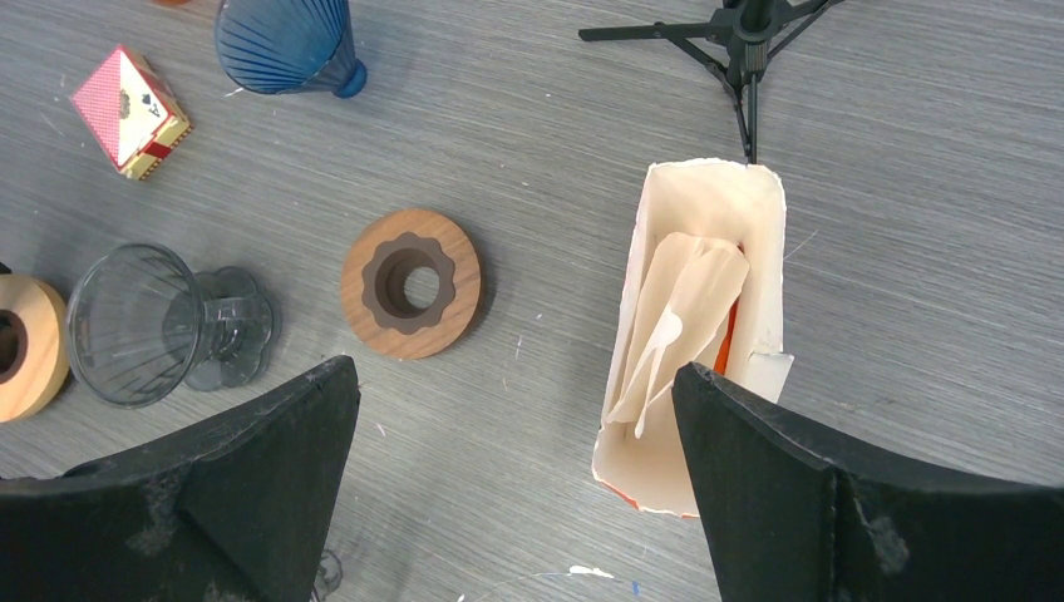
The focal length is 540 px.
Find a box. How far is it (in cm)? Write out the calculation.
Location: (134, 118)
Edges: (94, 71), (165, 156)
Size in pixels = √((165 - 94)² + (156 - 71)²) = 111 px
True size ≈ 9.5 cm
Distance from the camera = focal length · true size / size in pixels = 540 · 9.5 / 111 = 46.2 cm
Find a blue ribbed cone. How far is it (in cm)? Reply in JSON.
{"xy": [282, 38], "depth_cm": 36.2}
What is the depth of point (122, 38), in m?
0.467
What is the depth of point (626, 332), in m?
0.231
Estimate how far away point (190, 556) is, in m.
0.075
